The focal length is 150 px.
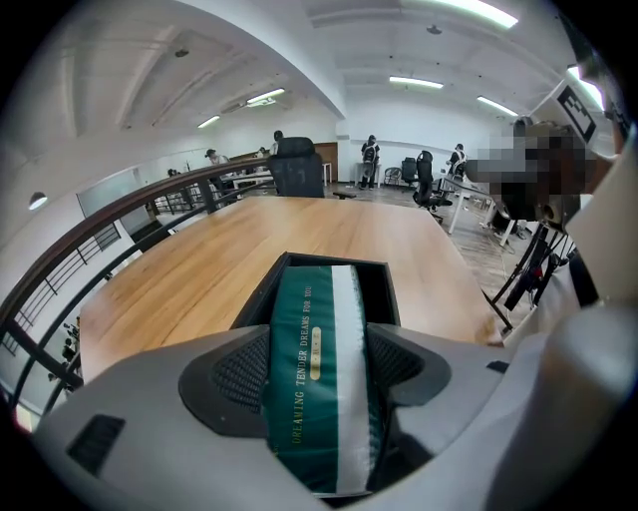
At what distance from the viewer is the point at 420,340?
62 millimetres

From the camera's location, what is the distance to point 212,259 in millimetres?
330

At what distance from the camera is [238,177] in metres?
2.33

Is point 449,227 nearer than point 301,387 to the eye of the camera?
No

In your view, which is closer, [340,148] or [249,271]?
[249,271]

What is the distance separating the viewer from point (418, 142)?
11.077 ft

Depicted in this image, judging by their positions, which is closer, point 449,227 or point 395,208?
point 395,208

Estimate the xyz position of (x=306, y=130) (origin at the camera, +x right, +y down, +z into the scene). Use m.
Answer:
(-0.365, -3.994, 4.080)

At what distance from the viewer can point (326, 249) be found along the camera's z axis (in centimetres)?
35.8

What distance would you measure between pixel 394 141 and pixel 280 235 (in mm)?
5158

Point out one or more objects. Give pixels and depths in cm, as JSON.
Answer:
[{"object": "container", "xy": [385, 285], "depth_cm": 14.1}, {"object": "packet", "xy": [315, 309], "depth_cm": 9.5}]

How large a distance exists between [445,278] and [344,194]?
112.3 cm

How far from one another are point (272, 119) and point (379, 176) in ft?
13.04

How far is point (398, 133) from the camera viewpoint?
342.5 cm

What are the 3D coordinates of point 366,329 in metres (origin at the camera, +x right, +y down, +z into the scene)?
(0.029, 0.047, 0.083)

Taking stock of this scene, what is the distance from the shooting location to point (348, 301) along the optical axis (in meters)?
0.10

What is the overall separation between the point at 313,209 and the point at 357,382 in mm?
591

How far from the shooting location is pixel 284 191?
3.968ft
